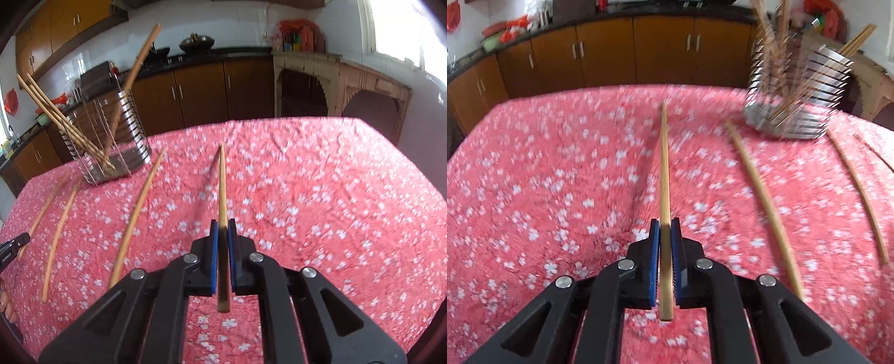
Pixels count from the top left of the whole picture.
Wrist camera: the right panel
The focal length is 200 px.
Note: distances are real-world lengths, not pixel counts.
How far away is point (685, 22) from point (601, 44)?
0.557m

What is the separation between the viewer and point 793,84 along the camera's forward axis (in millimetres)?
189

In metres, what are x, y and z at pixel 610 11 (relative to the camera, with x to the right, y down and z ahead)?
(-0.400, -1.143, 0.967)

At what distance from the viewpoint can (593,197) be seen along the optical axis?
17.0cm

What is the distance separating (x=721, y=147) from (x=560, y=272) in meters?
0.198

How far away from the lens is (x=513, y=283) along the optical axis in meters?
0.109

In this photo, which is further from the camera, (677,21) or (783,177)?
(677,21)

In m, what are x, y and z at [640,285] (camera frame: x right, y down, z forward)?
(-0.011, 0.038, 0.068)

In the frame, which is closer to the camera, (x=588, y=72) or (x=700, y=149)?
(x=700, y=149)

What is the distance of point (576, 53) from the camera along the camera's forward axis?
41.88 inches

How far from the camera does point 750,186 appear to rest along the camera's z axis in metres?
0.183

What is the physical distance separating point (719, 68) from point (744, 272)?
1.393 m

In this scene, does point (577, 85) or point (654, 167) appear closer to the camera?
point (654, 167)

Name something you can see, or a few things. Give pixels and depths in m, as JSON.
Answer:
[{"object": "chopstick", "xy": [665, 171], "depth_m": 0.162}, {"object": "pink flowered tabletop", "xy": [535, 190], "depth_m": 0.171}]

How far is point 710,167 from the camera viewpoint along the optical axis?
0.198m

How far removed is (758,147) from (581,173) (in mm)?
199

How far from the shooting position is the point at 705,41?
1059 millimetres

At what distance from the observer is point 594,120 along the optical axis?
252mm
